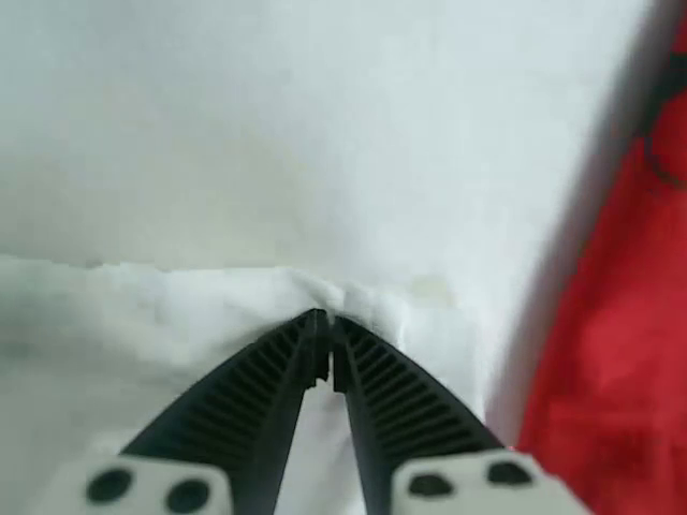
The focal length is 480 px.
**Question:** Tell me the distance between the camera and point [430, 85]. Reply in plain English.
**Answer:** From where the picture was taken, point [430, 85] is about 10.7 cm away.

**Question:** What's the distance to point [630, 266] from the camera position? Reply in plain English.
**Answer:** The range from the camera to point [630, 266] is 10.0 cm.

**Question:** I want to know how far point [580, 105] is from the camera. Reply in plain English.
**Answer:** From the lens, point [580, 105] is about 10.8 cm away.

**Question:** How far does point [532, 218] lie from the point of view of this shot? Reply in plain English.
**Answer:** As far as I can tell, point [532, 218] is 11.4 cm from the camera.

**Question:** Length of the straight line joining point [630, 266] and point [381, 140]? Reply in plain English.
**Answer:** Measured in 3D, the distance from point [630, 266] to point [381, 140] is 5.9 cm.

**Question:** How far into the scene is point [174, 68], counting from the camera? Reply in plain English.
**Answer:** The distance between the lens and point [174, 68] is 10.7 cm.

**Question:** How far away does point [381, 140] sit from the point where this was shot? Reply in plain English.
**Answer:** In this image, the depth of point [381, 140] is roughly 11.0 cm.

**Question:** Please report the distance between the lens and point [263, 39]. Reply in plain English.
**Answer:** The distance between the camera and point [263, 39] comes out to 10.5 cm.

